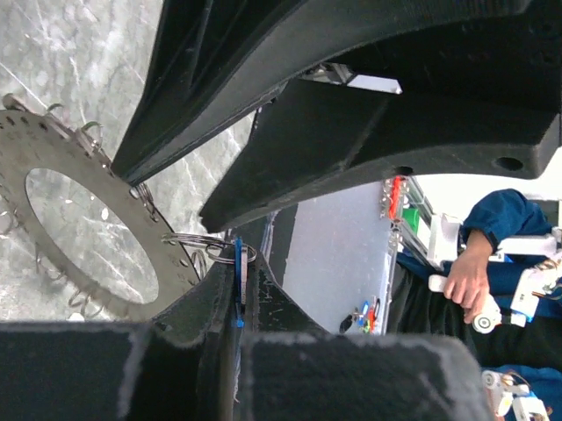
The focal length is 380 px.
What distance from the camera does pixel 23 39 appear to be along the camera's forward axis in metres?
0.224

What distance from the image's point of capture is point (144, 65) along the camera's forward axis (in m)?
0.298

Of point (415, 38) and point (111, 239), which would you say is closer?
point (415, 38)

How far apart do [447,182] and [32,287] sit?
1.123 m

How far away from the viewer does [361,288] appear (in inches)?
27.69

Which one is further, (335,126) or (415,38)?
(335,126)

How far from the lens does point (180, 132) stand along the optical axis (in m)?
0.106

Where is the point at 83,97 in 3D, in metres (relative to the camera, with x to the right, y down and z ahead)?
(-0.138, -0.079, 0.258)

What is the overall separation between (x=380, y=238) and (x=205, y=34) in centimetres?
71.9

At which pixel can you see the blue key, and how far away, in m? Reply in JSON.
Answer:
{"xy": [240, 274], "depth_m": 0.112}

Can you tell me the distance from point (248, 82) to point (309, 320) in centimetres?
6.0

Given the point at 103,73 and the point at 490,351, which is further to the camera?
the point at 490,351

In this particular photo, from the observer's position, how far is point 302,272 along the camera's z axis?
0.516 metres

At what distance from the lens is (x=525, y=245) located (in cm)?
101.7

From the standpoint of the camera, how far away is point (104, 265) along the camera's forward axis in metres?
0.275

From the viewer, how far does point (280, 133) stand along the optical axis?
151 mm

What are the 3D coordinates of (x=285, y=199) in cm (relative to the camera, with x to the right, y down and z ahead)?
(0.2, -0.4, 14.1)

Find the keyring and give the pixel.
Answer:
(80,230)

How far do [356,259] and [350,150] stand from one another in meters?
0.566
